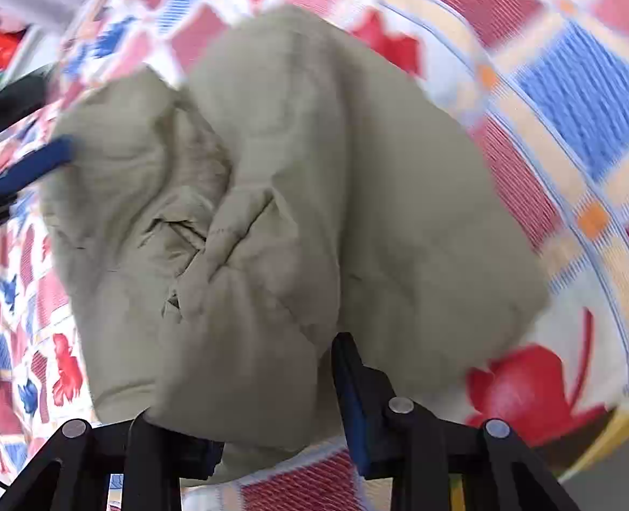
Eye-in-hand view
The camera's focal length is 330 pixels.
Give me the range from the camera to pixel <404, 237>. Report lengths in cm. Its depth is about 14.5 cm.
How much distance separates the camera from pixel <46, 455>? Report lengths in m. That's 0.046 m.
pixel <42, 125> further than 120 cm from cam nope
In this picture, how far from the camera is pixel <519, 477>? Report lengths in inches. Looks like 2.0 in.
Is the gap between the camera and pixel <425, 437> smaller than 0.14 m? yep
